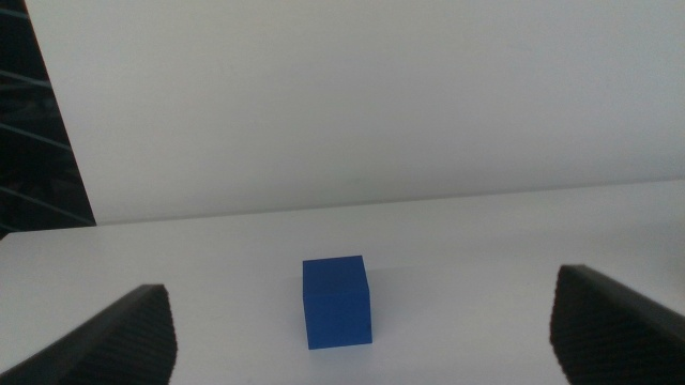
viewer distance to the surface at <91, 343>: 0.089m
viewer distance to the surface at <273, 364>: 0.365m
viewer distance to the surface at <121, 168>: 0.593m
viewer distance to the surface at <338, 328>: 0.367m
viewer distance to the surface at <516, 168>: 0.637m
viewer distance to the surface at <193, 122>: 0.576m
